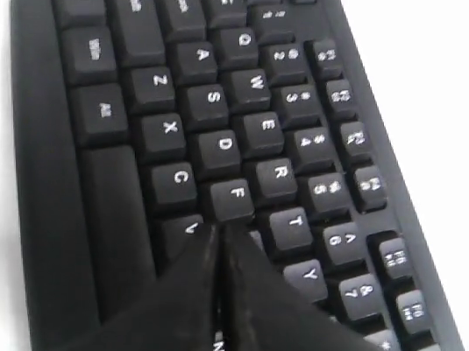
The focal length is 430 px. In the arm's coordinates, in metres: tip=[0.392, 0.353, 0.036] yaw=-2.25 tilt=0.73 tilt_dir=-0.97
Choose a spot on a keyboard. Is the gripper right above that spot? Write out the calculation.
Keyboard: at (187, 95)
Where the gripper would land: (199, 282)
Gap right in the image ≈ -0.008 m
Gap up in the image ≈ 0.067 m
Image right, in the arm's axes = (cos(yaw), sin(yaw)) = (cos(-2.25), sin(-2.25)) = (-0.628, -0.778)
Image up, in the arm's axes = (-sin(yaw), cos(yaw)) = (0.778, -0.628)
Move = gap right × image right + gap up × image up = -0.008 × (-0.628, -0.778) + 0.067 × (0.778, -0.628) = (0.057, -0.036) m
New position = tip + move = (0.392, 0.353) + (0.057, -0.036) = (0.449, 0.317) m
Length of the move = √(0.057² + (-0.036)²) = 0.067 m
Lined up (within 0.02 m)? 0.067 ≥ 0.02, so no
